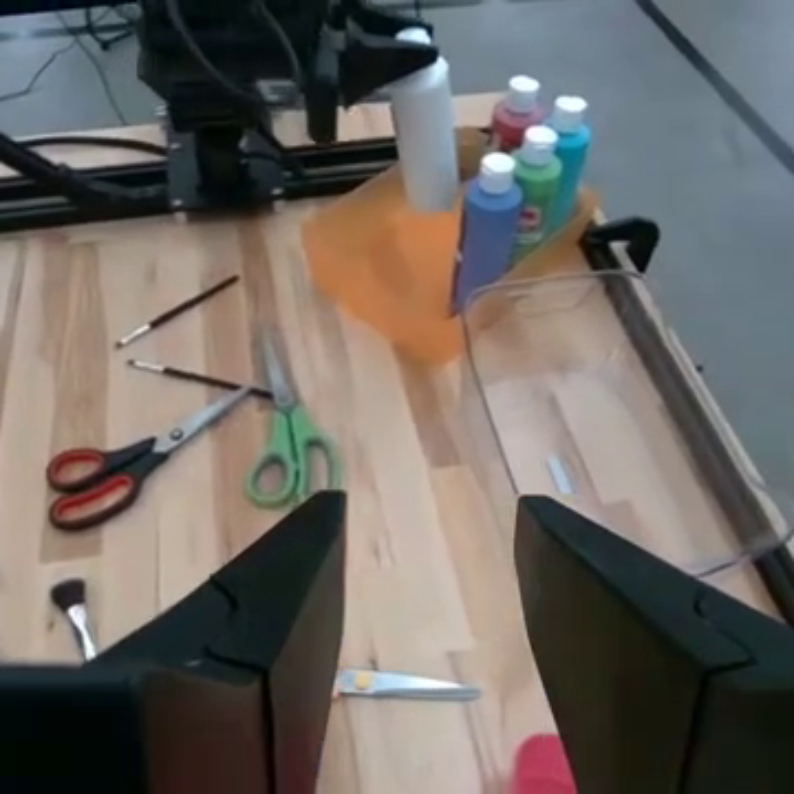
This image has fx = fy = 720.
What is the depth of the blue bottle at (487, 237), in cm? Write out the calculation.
Actual size ≈ 11.3 cm
Edges: (481, 284), (500, 153)
Apparent size = sqrt((500 - 481)^2 + (284 - 153)^2) = 132 px
Distance from the camera = focal length * actual size / apparent size = 720 * 11.3 / 132 = 61.6 cm
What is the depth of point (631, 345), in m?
0.69
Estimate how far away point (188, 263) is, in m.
0.75
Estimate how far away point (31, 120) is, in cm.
237.3
